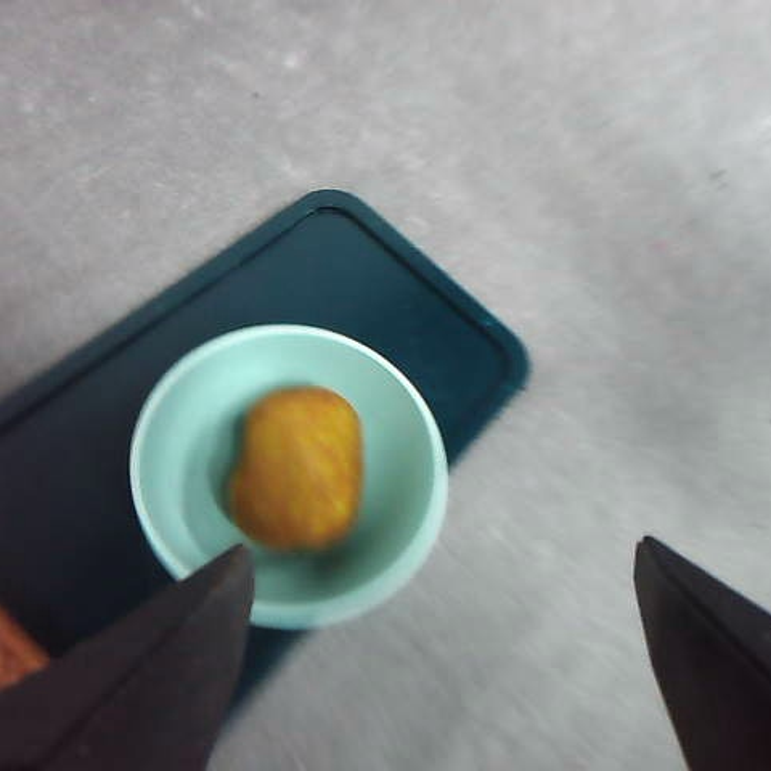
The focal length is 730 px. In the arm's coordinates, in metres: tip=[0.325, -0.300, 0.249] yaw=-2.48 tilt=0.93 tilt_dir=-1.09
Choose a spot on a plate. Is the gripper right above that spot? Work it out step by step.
Plate: pixel (399, 538)
Going straight down, the gripper lands at: (329, 726)
Error right in the picture ≈ 0.019 m
Error up in the picture ≈ 0.065 m
Picture right, in the arm's axes = (cos(yaw), sin(yaw)) = (cos(-2.48), sin(-2.48)) = (-0.789, -0.614)
Picture up, in the arm's axes = (-sin(yaw), cos(yaw)) = (0.614, -0.789)
Move = error right · picture right + error up · picture up = 0.019 · (-0.789, -0.614) + 0.065 · (0.614, -0.789) = (0.025, -0.063) m
New position = tip + move = (0.325, -0.300) + (0.025, -0.063) = (0.350, -0.363) m
Length of the move = √(0.025² + (-0.063)²) = 0.068 m
Lined up (within 0.02 m)? 0.068 ≥ 0.02, so no
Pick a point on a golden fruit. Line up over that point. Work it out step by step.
Golden fruit: pixel (294, 465)
Going straight down, the gripper lands at: (329, 726)
Error right in the picture ≈ -0.026 m
Error up in the picture ≈ 0.091 m
Picture right, in the arm's axes = (cos(yaw), sin(yaw)) = (cos(-2.48), sin(-2.48)) = (-0.789, -0.614)
Picture up, in the arm's axes = (-sin(yaw), cos(yaw)) = (0.614, -0.789)
Move = error right · picture right + error up · picture up = -0.026 · (-0.789, -0.614) + 0.091 · (0.614, -0.789) = (0.076, -0.056) m
New position = tip + move = (0.325, -0.300) + (0.076, -0.056) = (0.401, -0.356) m
Length of the move = √(0.076² + (-0.056)²) = 0.094 m
Lined up already (within 0.02 m)? 0.094 ≥ 0.02, so no
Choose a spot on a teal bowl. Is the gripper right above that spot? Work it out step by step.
Teal bowl: pixel (179, 421)
Going straight down, the gripper lands at: (329, 726)
Error right in the picture ≈ -0.075 m
Error up in the picture ≈ 0.108 m
Picture right, in the arm's axes = (cos(yaw), sin(yaw)) = (cos(-2.48), sin(-2.48)) = (-0.789, -0.614)
Picture up, in the arm's axes = (-sin(yaw), cos(yaw)) = (0.614, -0.789)
Move = error right · picture right + error up · picture up = -0.075 · (-0.789, -0.614) + 0.108 · (0.614, -0.789) = (0.125, -0.039) m
New position = tip + move = (0.325, -0.300) + (0.125, -0.039) = (0.450, -0.339) m
Length of the move = √(0.125² + (-0.039)²) = 0.131 m
Lined up (within 0.02 m)? 0.131 ≥ 0.02, so no
